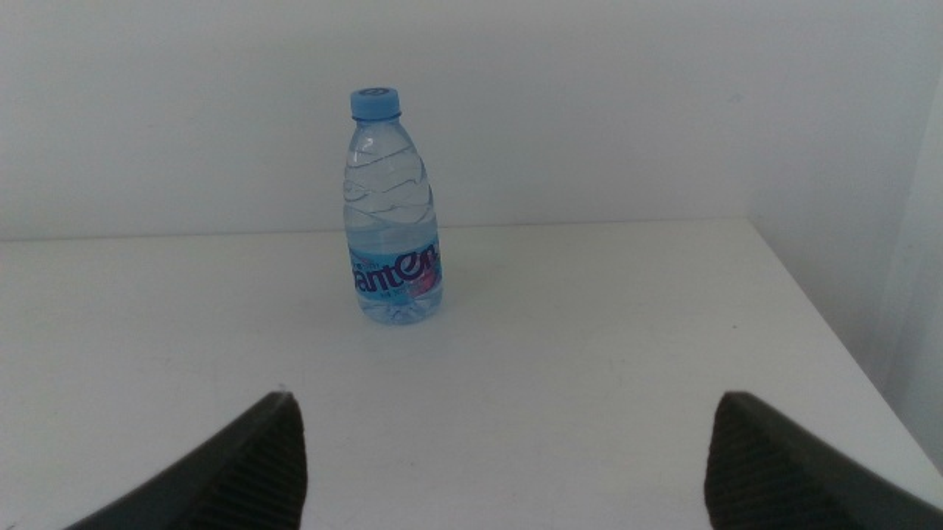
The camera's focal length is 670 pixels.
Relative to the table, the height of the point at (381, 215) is 9 cm.
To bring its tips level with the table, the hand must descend 18 cm.
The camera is 26 cm above the table.
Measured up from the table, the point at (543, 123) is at 10 cm.
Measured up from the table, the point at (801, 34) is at 17 cm.
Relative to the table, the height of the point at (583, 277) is 0 cm.
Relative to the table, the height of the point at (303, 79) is 15 cm.
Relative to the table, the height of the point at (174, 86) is 15 cm.
